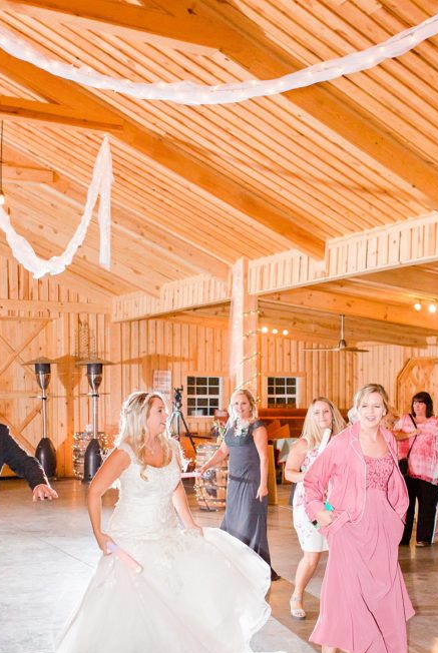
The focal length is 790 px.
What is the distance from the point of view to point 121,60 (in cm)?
687

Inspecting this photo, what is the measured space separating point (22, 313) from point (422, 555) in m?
8.75

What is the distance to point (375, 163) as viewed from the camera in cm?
683

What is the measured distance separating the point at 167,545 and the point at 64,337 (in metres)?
10.7

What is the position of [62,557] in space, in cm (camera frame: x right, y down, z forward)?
(-151, 223, 756)

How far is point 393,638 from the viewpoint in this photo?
411cm

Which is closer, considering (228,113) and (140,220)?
(228,113)

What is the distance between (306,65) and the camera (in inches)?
235

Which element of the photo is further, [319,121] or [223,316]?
[223,316]

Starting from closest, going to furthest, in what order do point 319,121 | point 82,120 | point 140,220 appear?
point 319,121 → point 82,120 → point 140,220

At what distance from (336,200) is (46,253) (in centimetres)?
751

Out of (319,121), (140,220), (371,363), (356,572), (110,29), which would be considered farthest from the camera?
(371,363)

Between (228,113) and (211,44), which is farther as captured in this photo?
(228,113)

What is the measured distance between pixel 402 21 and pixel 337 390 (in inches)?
517

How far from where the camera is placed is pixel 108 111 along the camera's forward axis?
767cm

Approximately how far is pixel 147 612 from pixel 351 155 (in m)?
4.44

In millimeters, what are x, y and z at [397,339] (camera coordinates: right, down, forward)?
(3710, 259, 16688)

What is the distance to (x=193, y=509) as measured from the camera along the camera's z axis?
1078 cm

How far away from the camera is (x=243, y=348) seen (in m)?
10.3

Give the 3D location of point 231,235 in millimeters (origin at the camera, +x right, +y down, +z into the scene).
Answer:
(149, -1152, 10023)

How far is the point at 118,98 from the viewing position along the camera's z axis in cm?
755

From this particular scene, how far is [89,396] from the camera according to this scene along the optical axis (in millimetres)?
14579

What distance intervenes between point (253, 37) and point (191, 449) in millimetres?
10134
